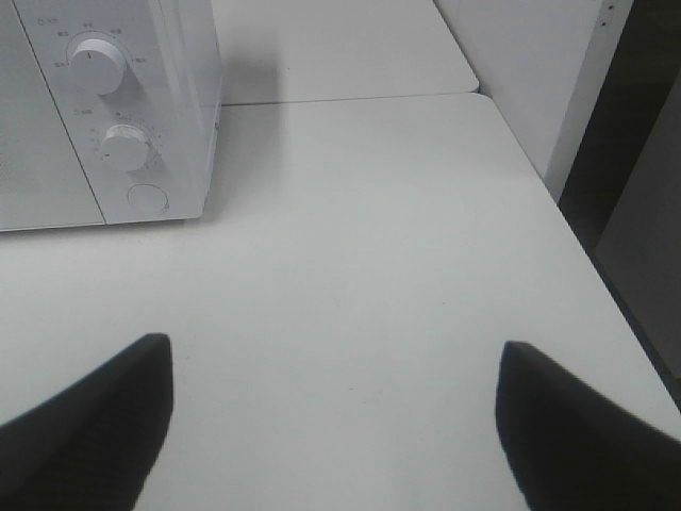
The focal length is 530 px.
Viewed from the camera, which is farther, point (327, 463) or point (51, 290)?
point (51, 290)

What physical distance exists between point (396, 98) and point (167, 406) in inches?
25.52

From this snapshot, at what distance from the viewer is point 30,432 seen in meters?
0.075

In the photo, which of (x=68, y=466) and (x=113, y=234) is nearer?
(x=68, y=466)

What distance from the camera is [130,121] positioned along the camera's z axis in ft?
1.439

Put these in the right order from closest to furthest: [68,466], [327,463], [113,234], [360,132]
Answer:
[68,466]
[327,463]
[113,234]
[360,132]

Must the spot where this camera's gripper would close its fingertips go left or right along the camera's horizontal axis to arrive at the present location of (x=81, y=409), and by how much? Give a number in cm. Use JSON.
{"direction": "left", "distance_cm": 4.0}

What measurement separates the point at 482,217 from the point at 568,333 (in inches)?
5.85

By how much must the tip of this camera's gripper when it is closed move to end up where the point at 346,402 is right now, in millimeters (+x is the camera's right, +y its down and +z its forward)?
(3, 92, 273)

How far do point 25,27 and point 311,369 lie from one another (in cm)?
32.5

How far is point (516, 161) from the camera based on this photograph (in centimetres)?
60.9

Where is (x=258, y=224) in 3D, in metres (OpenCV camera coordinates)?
(-0.084, -0.012, 0.534)

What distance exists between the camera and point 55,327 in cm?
44.4

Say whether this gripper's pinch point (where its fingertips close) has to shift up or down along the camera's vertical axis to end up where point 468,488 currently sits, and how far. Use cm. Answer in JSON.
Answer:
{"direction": "down", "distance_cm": 13.3}

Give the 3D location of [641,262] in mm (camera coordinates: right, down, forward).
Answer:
(684, 60, 1228)

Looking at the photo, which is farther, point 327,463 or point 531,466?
point 327,463

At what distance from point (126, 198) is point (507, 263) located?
0.356 metres

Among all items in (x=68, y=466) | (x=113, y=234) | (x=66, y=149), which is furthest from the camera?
(x=113, y=234)

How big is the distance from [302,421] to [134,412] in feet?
0.999

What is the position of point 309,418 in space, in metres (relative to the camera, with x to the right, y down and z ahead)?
(-0.023, 0.132, 0.384)

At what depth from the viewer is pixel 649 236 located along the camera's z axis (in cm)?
119.2

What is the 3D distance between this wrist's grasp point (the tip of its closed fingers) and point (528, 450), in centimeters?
4.1

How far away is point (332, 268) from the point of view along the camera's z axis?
1.608 feet

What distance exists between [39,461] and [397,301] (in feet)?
1.328

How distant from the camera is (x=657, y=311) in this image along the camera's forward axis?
1.191m

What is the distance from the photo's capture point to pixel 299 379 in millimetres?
407

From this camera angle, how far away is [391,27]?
2.865ft
